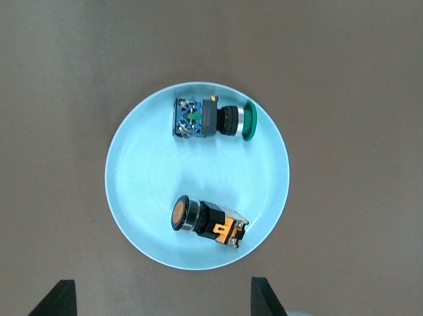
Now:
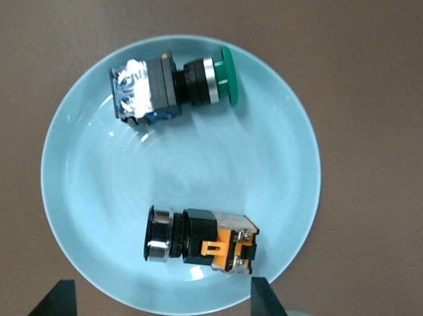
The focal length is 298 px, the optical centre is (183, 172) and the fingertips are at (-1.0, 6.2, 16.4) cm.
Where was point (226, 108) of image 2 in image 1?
[239, 139]
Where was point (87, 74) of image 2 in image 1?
[155, 95]
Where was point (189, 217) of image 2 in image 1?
[209, 207]
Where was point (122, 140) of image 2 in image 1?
[165, 144]
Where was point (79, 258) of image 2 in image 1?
[121, 221]
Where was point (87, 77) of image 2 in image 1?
[154, 97]
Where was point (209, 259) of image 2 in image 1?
[216, 235]
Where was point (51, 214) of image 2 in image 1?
[108, 188]
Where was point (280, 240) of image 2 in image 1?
[253, 230]
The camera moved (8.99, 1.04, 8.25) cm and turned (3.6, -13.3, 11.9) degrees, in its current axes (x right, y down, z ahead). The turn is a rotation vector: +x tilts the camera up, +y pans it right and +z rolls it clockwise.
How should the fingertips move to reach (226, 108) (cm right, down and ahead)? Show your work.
Same point in image 1: (239, 139)
Lens distortion: small
Corrected for the turn = (239, 139) rotated by (-3.6, 13.3, -11.9) degrees = (307, 137)
Disparity in x = 307 - 226 = 81 px
Pixels from centre = 307 - 183 = 124 px
Depth = (focal length * move right - pixels from centre * move ahead) / disparity = (298 * 8.99 - 124 * 8.25) / 81 = (2679.02 - 1023) / 81 = 1656.02 / 81 = 20.4 cm
Right of the camera = (x - centre x) * depth / focal length = (226 - 183) * 20.4 / 298 = 2.9 cm
Down from the camera = (y - centre y) * depth / focal length = (108 - 172) * 20.4 / 298 = -4.4 cm
Offset = (right, down, depth) - fingertips = (2.9, -4.4, 20.4) - (-1.0, 6.2, 16.4) = (3.9, -10.6, 4.0) cm
Between the fingers? no
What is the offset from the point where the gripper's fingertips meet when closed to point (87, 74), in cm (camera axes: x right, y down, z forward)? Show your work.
Same point in image 1: (155, 95)
Lens distortion: small
Corrected for the turn = (155, 95) rotated by (-3.6, 13.3, -11.9) degrees = (211, 115)
Disparity in x = 211 - 87 = 124 px
Pixels from centre = 211 - 183 = 28 px
Depth = (focal length * move right - pixels from centre * move ahead) / disparity = (298 * 8.99 - 28 * 8.25) / 124 = (2679.02 - 231) / 124 = 2448.02 / 124 = 19.7 cm
Right of the camera = (x - centre x) * depth / focal length = (87 - 183) * 19.7 / 298 = -6.3 cm
Down from the camera = (y - centre y) * depth / focal length = (74 - 172) * 19.7 / 298 = -6.5 cm
Offset = (right, down, depth) - fingertips = (-6.3, -6.5, 19.7) - (-1.0, 6.2, 16.4) = (-5.3, -12.7, 3.3) cm
Between the fingers? no
